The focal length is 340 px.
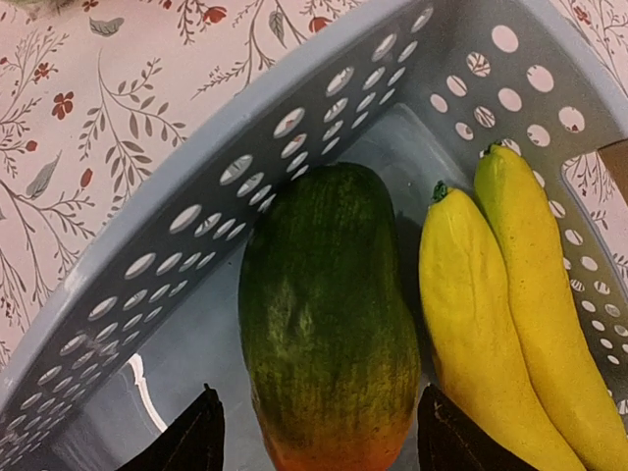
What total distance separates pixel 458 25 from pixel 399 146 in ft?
0.217

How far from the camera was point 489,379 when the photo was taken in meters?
0.101

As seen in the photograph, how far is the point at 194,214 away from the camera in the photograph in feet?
0.226

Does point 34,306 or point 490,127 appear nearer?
point 490,127

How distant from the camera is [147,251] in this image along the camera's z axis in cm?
6.4

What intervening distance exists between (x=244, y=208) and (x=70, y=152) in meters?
0.114

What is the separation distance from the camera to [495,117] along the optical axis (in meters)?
0.097

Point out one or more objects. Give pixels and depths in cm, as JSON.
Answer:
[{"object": "yellow bananas", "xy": [510, 324], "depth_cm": 10.4}, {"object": "green-orange mango", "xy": [329, 320], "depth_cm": 8.9}, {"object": "basket wall", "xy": [226, 186], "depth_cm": 7.1}]

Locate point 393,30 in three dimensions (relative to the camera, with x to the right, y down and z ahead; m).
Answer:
(0.017, -0.045, 0.063)

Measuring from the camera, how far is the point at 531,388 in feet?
0.357

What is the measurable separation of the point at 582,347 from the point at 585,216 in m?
0.061

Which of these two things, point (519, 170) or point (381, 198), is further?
point (381, 198)

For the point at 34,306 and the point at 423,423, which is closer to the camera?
the point at 423,423

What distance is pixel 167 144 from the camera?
13.6cm

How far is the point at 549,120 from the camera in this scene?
0.077 meters

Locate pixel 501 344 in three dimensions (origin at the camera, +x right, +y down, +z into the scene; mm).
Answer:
(65, 39, 100)

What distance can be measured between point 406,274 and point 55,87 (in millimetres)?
207

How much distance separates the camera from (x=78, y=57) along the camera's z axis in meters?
0.134
